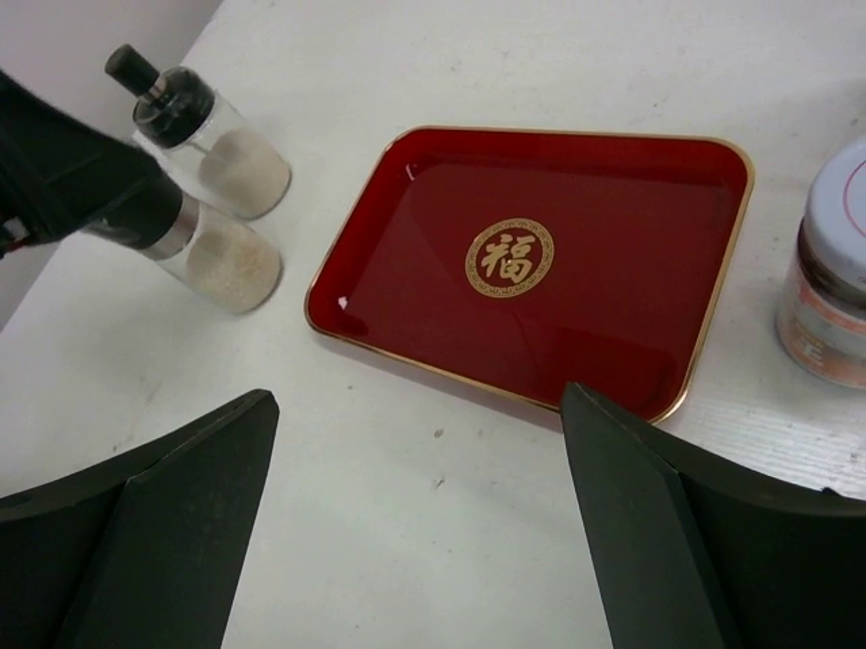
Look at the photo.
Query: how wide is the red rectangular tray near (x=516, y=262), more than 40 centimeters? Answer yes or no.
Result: no
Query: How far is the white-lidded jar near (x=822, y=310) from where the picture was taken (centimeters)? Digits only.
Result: 19
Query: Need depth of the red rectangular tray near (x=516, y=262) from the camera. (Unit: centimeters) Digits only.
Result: 32
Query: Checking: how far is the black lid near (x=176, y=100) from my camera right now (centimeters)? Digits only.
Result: 37
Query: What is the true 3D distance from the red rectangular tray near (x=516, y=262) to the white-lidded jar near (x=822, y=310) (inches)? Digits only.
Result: 6
